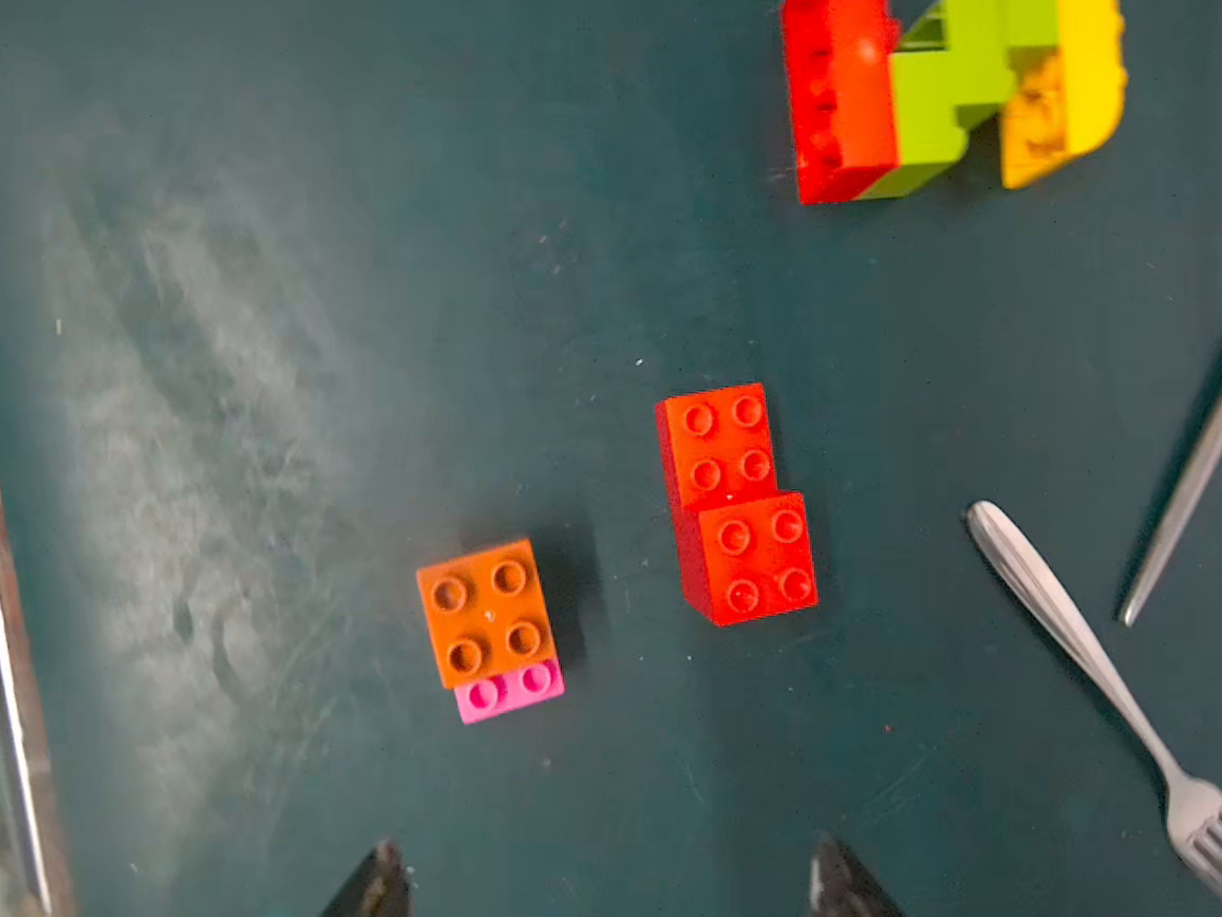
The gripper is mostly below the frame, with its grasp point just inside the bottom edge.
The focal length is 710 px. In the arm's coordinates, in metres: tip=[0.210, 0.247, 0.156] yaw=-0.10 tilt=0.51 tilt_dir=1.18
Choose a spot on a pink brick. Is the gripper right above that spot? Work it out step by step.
Pink brick: pixel (502, 693)
Spot straight below the gripper: (529, 678)
Error right in the picture ≈ -0.009 m
Error up in the picture ≈ -0.005 m
Picture right, in the arm's axes = (cos(yaw), sin(yaw)) = (cos(-0.10), sin(-0.10)) = (0.995, -0.100)
Picture up, in the arm's axes = (-sin(yaw), cos(yaw)) = (0.100, 0.995)
Move = error right · picture right + error up · picture up = -0.009 · (0.995, -0.100) + (-0.005) · (0.100, 0.995) = (-0.009, -0.004) m
Goal = tip + move = (0.210, 0.247) + (-0.009, -0.004) = (0.201, 0.243) m
Distance to move = √((-0.009)² + (-0.004)²) = 0.010 m
Lined up (within 0.02 m)? 0.010 < 0.02, so yes
